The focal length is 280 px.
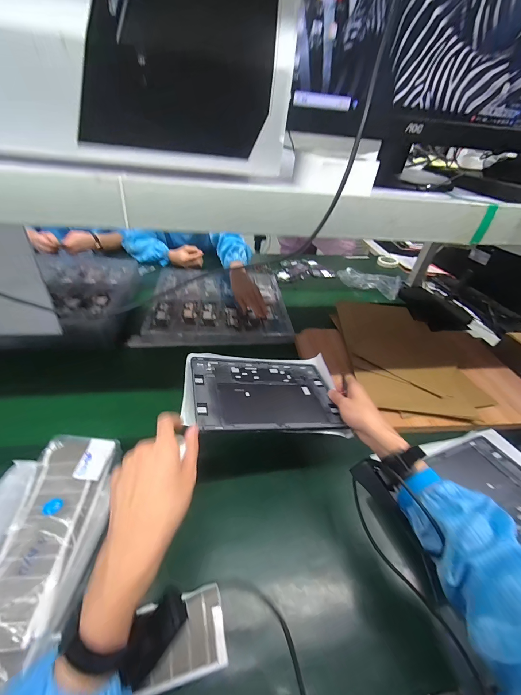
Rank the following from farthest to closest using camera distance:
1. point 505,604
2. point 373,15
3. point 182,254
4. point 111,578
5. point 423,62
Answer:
point 182,254
point 423,62
point 373,15
point 505,604
point 111,578

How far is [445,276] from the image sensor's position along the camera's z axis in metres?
1.223

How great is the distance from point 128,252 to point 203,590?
1271mm

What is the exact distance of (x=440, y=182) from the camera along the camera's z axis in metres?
0.474

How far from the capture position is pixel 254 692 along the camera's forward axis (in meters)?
0.333

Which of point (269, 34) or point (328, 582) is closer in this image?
point (269, 34)

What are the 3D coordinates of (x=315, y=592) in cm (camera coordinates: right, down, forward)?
(8.0, 35.6, 40.7)

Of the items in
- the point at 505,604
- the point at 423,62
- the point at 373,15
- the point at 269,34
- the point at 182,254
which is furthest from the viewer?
the point at 182,254

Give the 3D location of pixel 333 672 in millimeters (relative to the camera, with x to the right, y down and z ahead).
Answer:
(90, 403, 347)

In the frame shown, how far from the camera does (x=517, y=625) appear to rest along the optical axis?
27.5cm

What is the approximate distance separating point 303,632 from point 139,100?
650 mm

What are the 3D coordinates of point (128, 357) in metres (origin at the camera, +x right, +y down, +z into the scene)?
(-0.398, 0.029, 0.842)

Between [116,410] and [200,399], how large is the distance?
1.184 ft

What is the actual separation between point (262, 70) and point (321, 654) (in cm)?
66.5

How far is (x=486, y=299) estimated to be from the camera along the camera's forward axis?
42.95 inches

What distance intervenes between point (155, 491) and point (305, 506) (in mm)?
327

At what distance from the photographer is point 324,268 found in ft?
4.215

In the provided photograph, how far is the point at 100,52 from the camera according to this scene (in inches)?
9.59

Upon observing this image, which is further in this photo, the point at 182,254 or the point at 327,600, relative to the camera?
the point at 182,254

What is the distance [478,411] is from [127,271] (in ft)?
3.663

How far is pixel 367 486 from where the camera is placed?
409 millimetres

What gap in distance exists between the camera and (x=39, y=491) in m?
0.447
